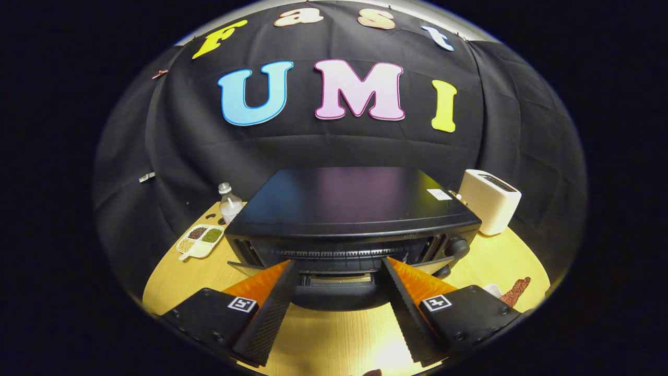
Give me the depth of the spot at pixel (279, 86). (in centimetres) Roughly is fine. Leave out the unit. 50
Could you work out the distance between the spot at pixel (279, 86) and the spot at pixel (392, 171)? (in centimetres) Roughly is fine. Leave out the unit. 57
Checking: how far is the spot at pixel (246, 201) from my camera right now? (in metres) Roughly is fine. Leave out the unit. 0.70
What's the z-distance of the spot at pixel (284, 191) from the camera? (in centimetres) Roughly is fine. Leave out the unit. 25
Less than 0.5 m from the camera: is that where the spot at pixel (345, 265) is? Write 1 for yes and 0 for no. 1
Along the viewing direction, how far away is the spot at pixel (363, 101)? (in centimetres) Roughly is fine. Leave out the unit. 56
